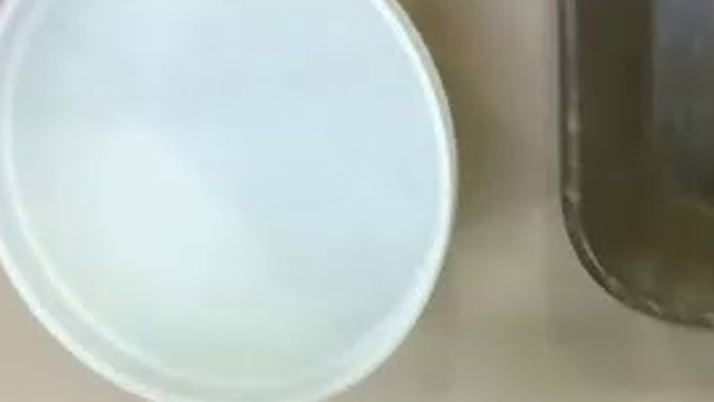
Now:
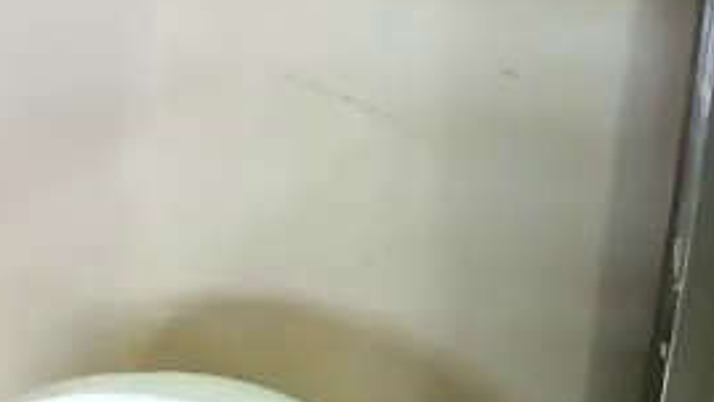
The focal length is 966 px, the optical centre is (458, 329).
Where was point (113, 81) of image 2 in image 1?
out of view
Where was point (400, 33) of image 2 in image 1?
out of view
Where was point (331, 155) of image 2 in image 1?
out of view
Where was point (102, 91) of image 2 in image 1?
out of view
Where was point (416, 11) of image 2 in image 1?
out of view
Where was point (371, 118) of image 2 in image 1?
out of view
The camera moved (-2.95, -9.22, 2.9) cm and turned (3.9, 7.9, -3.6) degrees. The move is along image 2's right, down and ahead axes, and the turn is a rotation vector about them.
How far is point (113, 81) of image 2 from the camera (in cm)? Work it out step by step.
In image 1: out of view, so can't triangulate
Depth ≈ 16.9 cm
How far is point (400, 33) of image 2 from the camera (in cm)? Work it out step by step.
In image 1: out of view, so can't triangulate
Depth ≈ 16.2 cm
